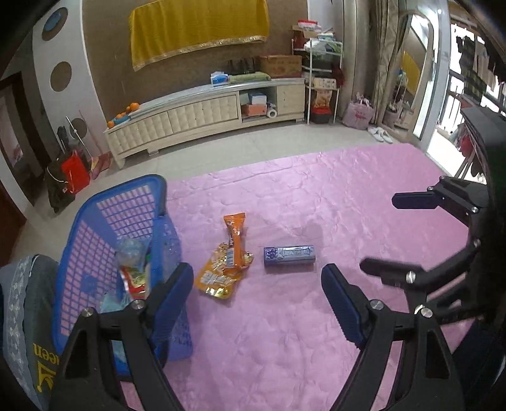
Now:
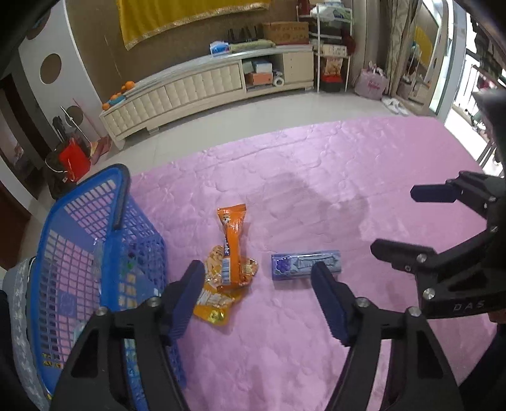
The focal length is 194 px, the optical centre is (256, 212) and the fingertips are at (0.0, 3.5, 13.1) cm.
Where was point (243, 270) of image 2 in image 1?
[242, 258]
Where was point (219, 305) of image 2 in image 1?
[224, 284]
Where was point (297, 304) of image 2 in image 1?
[284, 283]
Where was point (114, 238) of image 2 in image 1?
[160, 223]
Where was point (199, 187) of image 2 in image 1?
[207, 201]
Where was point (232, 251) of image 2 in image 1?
[235, 244]
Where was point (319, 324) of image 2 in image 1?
[301, 298]
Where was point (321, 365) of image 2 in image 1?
[304, 332]
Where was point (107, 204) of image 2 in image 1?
[138, 205]
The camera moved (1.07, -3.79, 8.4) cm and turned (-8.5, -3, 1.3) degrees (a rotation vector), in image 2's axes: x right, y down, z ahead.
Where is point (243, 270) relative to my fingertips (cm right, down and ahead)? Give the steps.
In image 1: (242, 258)
Lens distortion: small
With the camera's turn undone = (242, 258) rotated by (8.5, 3, -1.3) degrees = (253, 229)
Parallax in y = 229 - 270 = -41 px
Pixels from centre = 229 - 212 = 17 px
Depth = (focal length * move down - pixels from centre * move ahead) / parallax = (194 * (-3.79) - 17 * 8.4) / (-41) = (-735.26 - 142.8) / (-41) = -878.06 / (-41) = 21.4 cm
Right of the camera ≈ -1.5 cm
Down from the camera ≈ 6.6 cm
From the fingertips = (right, down, depth) - fingertips = (-1.5, 6.6, 21.4) - (0.0, 3.5, 13.1) = (-1.5, 3.1, 8.3) cm
Is that point where the fingertips would close? no
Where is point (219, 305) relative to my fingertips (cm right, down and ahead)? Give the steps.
In image 1: (224, 284)
Lens distortion: too large to triangulate
Depth ≈ 19.1 cm
Right of the camera ≈ -4.1 cm
Down from the camera ≈ 10.2 cm
From the fingertips = (right, down, depth) - fingertips = (-4.1, 10.2, 19.1) - (0.0, 3.5, 13.1) = (-4.1, 6.7, 6.0) cm
Is that point where the fingertips would close? no
